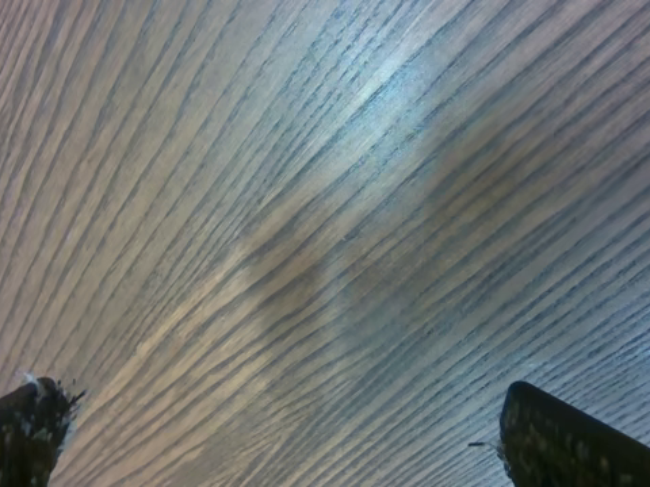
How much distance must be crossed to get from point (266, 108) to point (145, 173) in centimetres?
5.9

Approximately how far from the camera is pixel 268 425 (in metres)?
0.187

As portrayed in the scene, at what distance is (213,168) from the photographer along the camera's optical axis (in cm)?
16.6

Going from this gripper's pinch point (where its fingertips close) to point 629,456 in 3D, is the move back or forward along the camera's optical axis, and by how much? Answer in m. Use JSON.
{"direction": "back", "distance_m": 0.027}

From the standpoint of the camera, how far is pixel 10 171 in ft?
0.632

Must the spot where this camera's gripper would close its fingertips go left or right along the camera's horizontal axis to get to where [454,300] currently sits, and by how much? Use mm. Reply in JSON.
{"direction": "right", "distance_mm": 52}

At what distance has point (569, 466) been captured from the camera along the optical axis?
79 mm

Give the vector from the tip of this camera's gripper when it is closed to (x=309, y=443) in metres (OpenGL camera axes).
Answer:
(0.001, -0.049, -0.089)

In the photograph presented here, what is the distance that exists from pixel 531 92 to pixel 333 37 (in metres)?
0.063

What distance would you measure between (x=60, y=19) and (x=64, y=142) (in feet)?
0.161

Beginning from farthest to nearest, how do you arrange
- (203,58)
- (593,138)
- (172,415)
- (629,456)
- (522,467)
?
(172,415) → (203,58) → (593,138) → (522,467) → (629,456)

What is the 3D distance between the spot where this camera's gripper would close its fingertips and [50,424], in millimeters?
48

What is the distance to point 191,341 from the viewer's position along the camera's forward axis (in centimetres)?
18.8

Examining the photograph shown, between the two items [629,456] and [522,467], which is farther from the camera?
[522,467]

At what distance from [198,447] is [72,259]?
10.6 centimetres

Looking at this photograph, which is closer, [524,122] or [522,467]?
[522,467]

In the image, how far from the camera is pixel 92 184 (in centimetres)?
18.2

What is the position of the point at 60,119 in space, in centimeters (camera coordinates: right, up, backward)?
(-11.4, 5.3, -17.9)

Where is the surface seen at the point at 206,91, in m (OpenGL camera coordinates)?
(-0.044, 0.056, -0.159)

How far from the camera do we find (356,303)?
0.164 m

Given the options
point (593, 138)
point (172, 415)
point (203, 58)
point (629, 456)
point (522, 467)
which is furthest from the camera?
point (172, 415)

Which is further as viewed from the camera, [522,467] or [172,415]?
[172,415]

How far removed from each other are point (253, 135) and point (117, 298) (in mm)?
101

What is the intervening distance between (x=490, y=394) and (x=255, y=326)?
0.091 metres

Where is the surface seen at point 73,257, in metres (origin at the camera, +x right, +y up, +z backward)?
(-0.117, -0.007, -0.195)

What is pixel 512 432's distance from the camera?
9.6cm

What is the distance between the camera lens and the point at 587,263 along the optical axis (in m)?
0.141
